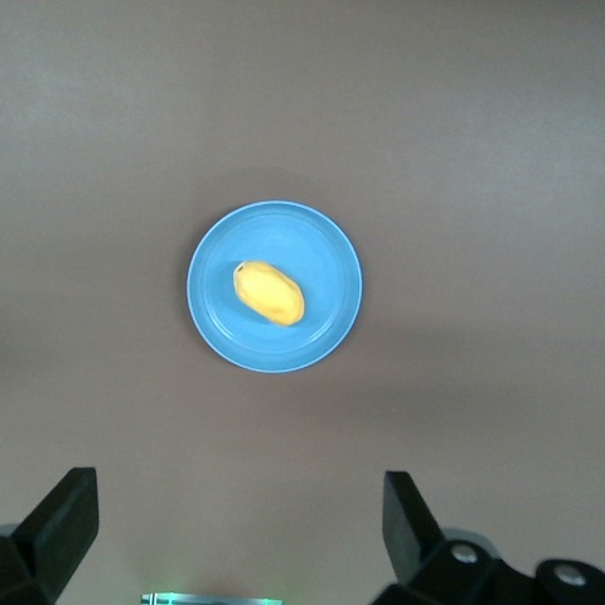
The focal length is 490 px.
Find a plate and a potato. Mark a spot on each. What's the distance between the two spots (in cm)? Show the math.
Plate: at (333, 251), depth ≈ 55.9 cm
Potato: at (271, 291), depth ≈ 51.6 cm
Offset across the image ≈ 8.5 cm
Depth offset = 55.9 - 51.6 = 4.3 cm
Total distance = √(offset across the image² + depth offset²) = √(8.5² + 4.3²) = 9.5 cm
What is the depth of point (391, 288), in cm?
58.6
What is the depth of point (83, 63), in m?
0.51
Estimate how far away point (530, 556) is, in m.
0.68
